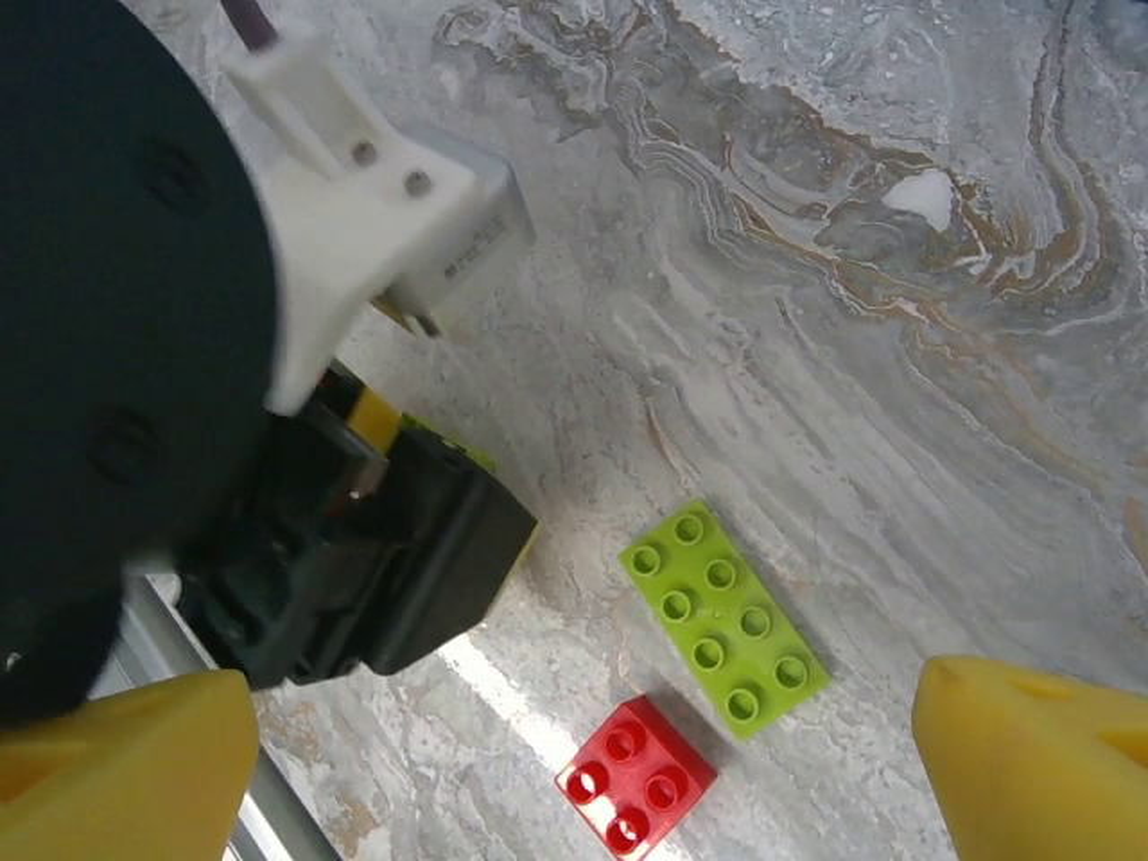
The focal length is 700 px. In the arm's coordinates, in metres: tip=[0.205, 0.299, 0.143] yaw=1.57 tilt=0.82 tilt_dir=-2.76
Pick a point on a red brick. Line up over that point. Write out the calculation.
Red brick: pixel (634, 775)
Where the gripper would land: (734, 669)
Offset right in the image: about -0.029 m
Offset up in the image: about -0.028 m
Image right, in the arm's axes = (cos(yaw), sin(yaw)) = (cos(1.57), sin(1.57)) = (0.001, 1.000)
Image up, in the arm's axes = (-sin(yaw), cos(yaw)) = (-1.000, 0.001)
Move = offset right * image right + offset up * image up = -0.029 * (0.001, 1.000) + (-0.028) * (-1.000, 0.001) = (0.028, -0.029) m
Target = tip + move = (0.205, 0.299) + (0.028, -0.029) = (0.233, 0.270) m
Length of the move = sqrt(0.028^2 + (-0.029)^2) = 0.040 m
Lined up already (within 0.02 m)? 0.040 >= 0.02, so no
